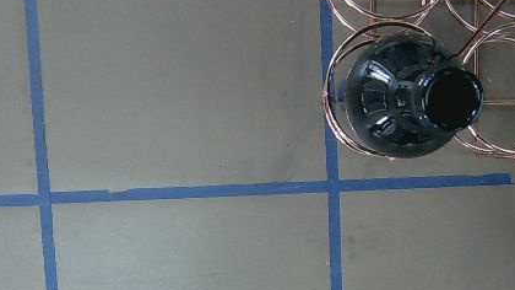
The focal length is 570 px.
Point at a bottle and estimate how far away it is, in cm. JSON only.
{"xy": [412, 96], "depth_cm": 24.5}
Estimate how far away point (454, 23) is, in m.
0.476
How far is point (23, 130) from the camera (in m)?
0.473
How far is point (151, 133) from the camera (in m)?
0.476
